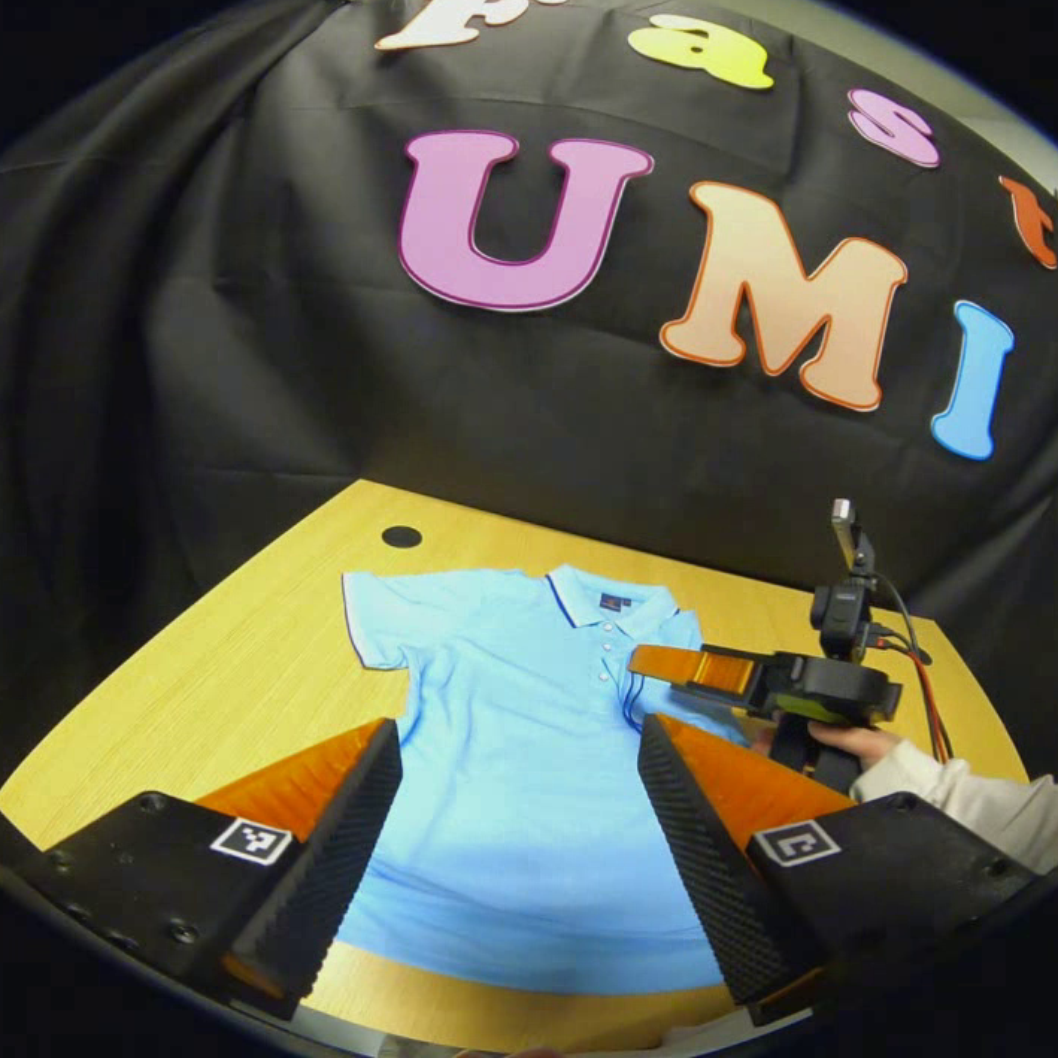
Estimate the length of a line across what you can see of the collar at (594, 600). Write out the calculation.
Real span: about 13.7 cm
Edges: (553, 591), (668, 617)
Span in the image = sqrt((668 - 553)^2 + (617 - 591)^2) = 118 px
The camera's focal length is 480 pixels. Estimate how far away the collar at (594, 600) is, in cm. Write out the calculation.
Distance from the camera = focal length * real span / span in the image = 480 * 13.7 / 118 = 55.7 cm
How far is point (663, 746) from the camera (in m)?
0.129
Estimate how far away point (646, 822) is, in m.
0.291
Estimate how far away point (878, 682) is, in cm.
20.9
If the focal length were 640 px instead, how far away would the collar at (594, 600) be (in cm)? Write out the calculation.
Distance from the camera = focal length * real span / span in the image = 640 * 13.7 / 118 = 74.3 cm
